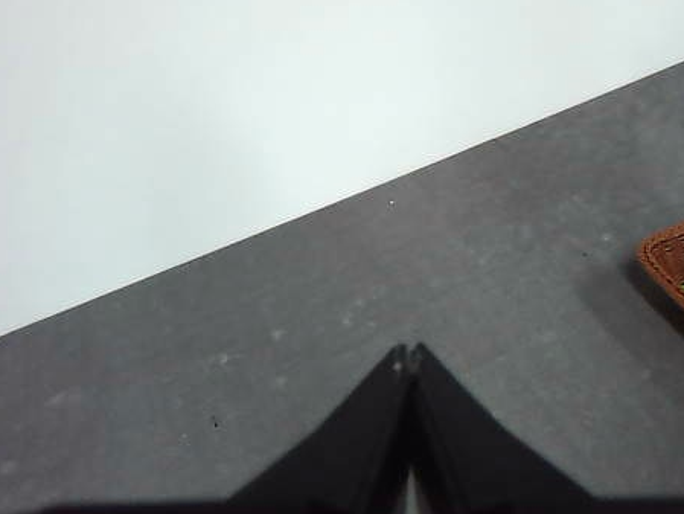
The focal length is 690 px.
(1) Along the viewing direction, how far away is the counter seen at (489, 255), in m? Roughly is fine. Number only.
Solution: 0.84
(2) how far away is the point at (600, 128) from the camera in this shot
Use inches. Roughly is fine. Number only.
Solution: 39
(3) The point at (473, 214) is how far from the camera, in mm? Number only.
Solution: 910
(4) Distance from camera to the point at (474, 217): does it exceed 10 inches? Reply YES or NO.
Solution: YES
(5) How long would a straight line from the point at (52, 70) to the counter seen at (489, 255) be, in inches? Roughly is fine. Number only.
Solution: 21
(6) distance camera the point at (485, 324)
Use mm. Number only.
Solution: 765
